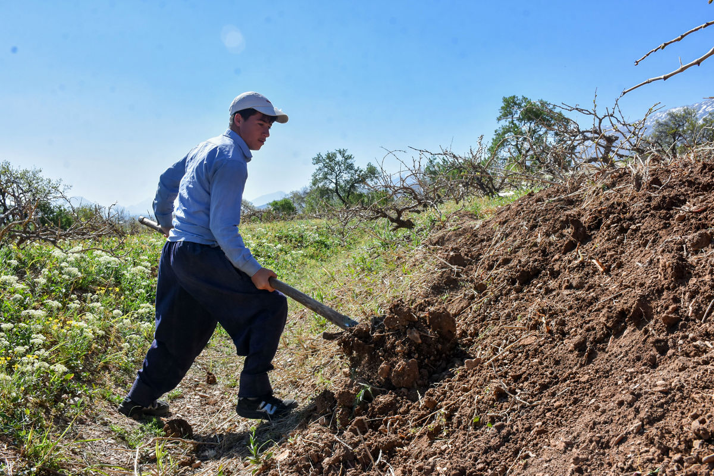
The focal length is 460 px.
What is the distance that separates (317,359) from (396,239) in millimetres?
2344

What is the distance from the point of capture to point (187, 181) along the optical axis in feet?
10.1

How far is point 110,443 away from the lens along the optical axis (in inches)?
115

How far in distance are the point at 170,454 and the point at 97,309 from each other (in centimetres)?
227

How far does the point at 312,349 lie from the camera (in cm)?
390

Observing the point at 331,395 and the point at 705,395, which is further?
the point at 331,395

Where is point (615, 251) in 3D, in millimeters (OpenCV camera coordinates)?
(1474, 76, 2621)

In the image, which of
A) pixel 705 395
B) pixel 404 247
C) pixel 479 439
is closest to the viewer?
pixel 705 395

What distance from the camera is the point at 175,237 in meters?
3.03

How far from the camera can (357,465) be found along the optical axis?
2.26 meters

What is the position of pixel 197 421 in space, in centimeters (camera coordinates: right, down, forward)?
(-117, 135, 338)

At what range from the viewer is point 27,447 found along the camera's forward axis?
8.23 feet

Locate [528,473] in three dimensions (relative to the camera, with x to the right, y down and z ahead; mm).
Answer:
(642, 882, 1720)

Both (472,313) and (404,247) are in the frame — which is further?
(404,247)

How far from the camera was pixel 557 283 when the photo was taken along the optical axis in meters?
2.75

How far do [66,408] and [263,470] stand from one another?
1.60 m

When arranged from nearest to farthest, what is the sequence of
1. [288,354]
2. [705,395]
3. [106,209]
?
[705,395], [288,354], [106,209]

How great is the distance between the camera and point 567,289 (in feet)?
8.73

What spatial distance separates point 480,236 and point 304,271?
4076 millimetres

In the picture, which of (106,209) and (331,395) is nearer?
(331,395)

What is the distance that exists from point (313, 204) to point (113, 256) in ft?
45.3

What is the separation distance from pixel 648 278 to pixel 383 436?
4.97 feet

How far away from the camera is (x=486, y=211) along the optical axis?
5016 millimetres
